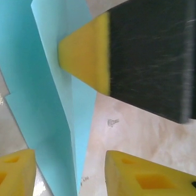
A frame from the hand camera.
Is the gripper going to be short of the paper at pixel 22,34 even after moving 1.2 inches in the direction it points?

yep

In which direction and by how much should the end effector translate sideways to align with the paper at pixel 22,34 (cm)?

3.2 centimetres to the left.

